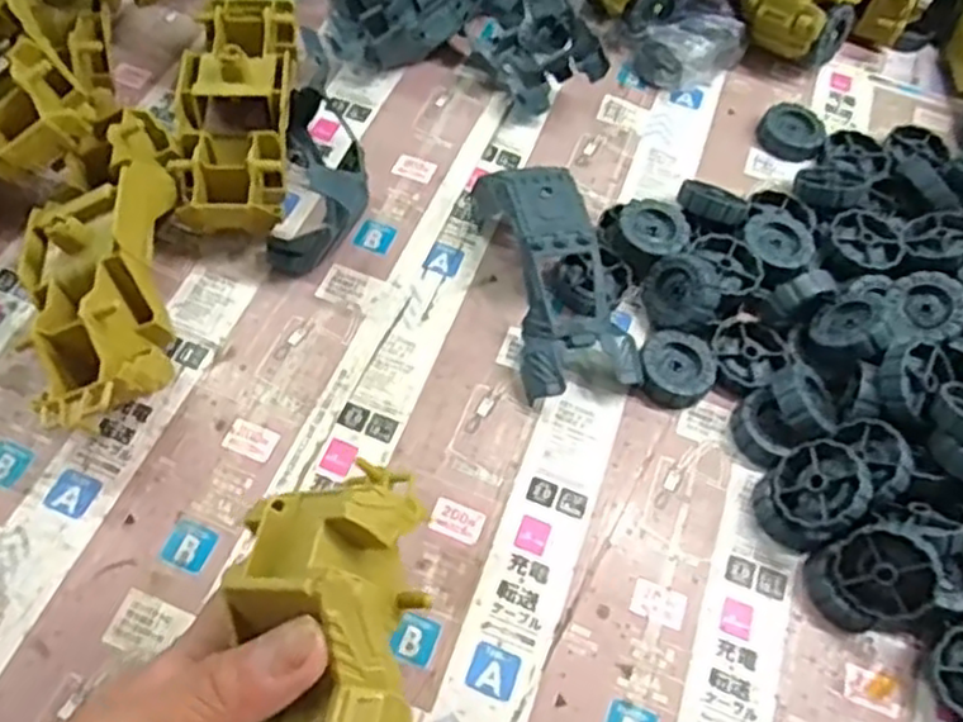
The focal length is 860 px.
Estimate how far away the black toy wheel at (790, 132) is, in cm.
52.9
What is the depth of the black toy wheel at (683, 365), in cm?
43.2
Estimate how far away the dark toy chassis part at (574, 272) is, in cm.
44.1
